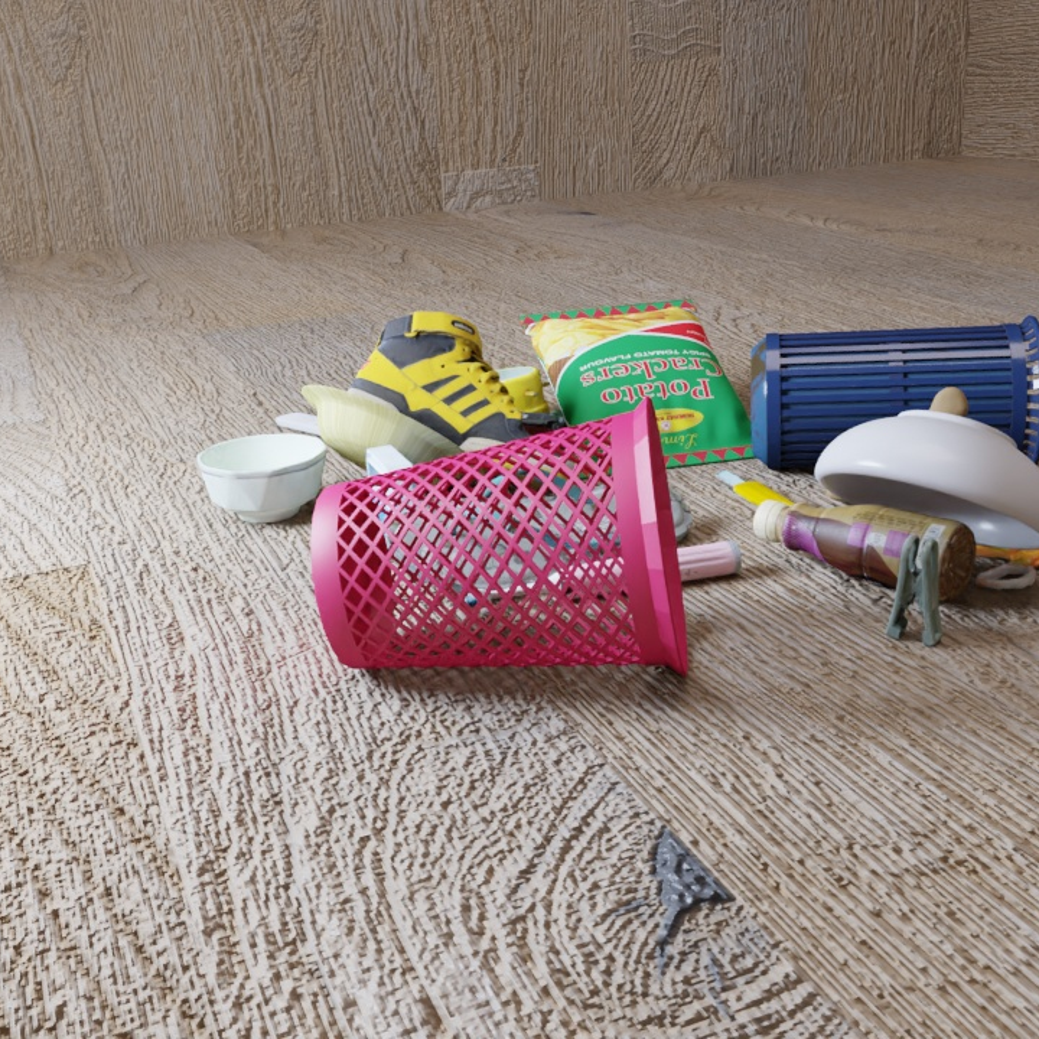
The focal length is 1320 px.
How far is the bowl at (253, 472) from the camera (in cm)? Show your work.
Edges: (196, 468), (325, 468)
Actual size across the line of sight ~ 11.7 cm
Size in pixels = 325 - 196 = 129 px
Distance = focal length * actual size / size in pixels = 1320 * 11.7 / 129 = 119.7 cm
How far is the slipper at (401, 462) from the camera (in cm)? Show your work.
Edges: (382, 448), (725, 562)
Actual size across the line of sight ~ 28.5 cm
Size in pixels = sqrt((725 - 382)**2 + (562 - 448)**2) = 361 px
Distance = focal length * actual size / size in pixels = 1320 * 28.5 / 361 = 104.2 cm
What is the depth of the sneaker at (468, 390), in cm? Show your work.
Edges: (384, 327), (565, 425)
Actual size across the line of sight ~ 19.1 cm
Size in pixels = sqrt((565 - 384)**2 + (425 - 327)**2) = 206 px
Distance = focal length * actual size / size in pixels = 1320 * 19.1 / 206 = 122.4 cm
